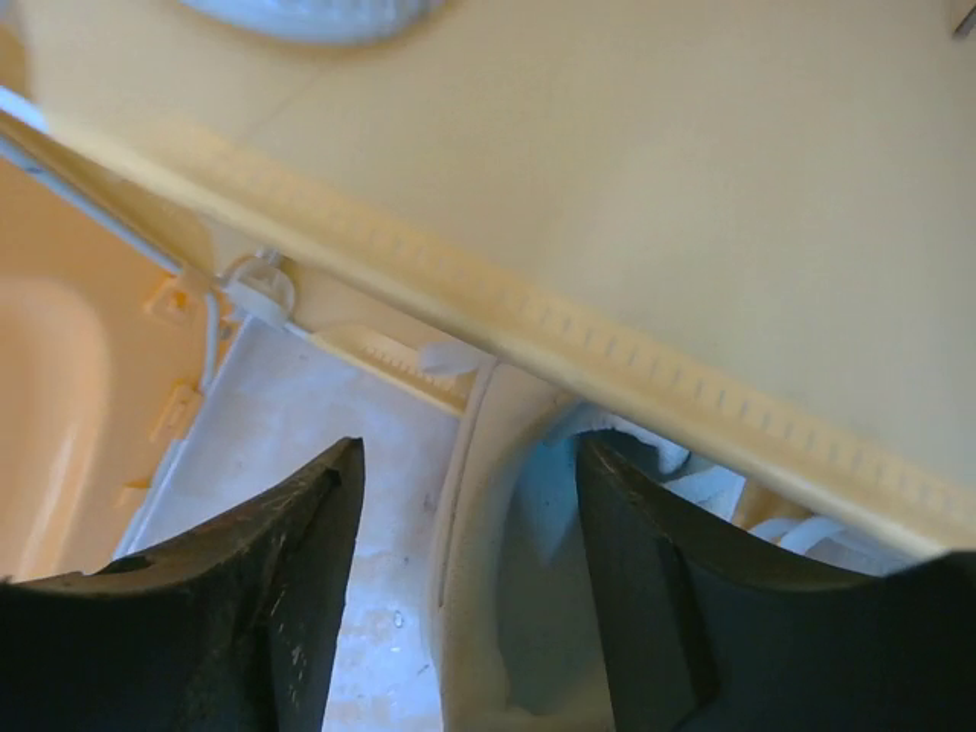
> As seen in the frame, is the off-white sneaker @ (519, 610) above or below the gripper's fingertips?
The off-white sneaker @ (519, 610) appears below the gripper's fingertips in the frame.
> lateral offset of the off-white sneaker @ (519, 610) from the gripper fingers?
Probably 1.2 cm right.
